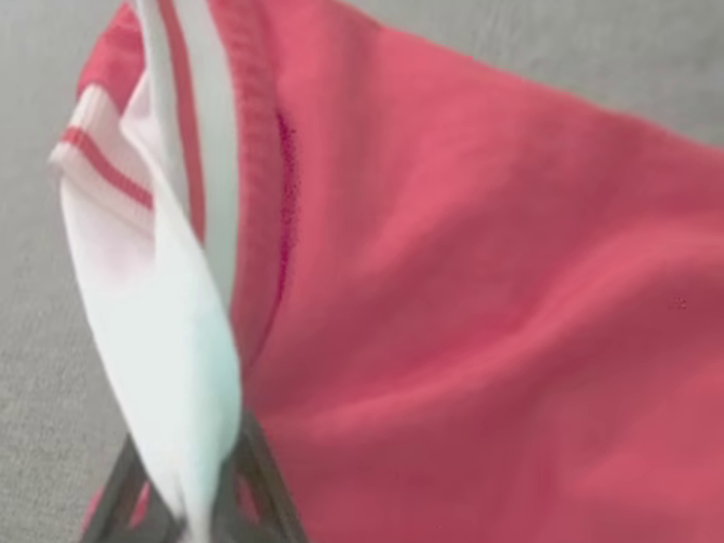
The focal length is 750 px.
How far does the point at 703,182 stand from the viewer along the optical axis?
15.8 cm

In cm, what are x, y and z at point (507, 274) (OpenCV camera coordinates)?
(2.6, 0.1, 15.2)

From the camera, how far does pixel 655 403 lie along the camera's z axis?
139 millimetres

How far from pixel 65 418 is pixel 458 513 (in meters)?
0.132

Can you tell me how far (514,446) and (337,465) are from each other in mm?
31

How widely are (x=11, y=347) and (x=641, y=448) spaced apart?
19.5 cm

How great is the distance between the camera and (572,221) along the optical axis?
155 mm

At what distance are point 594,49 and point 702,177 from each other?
65mm

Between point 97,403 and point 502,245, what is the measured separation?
0.126 metres

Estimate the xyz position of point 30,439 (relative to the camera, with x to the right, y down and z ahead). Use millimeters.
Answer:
(-102, 52, 213)

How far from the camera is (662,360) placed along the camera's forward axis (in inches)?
5.57

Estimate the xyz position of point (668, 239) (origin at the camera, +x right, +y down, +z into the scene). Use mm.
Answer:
(53, -5, 150)

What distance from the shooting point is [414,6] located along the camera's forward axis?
0.817 feet

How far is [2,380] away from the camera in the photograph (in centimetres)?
23.2

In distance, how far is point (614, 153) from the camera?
0.157 meters

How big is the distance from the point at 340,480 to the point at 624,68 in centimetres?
12.7

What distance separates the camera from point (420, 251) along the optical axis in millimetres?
147

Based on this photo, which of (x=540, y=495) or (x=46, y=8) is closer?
(x=540, y=495)

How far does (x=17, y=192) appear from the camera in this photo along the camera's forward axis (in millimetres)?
286
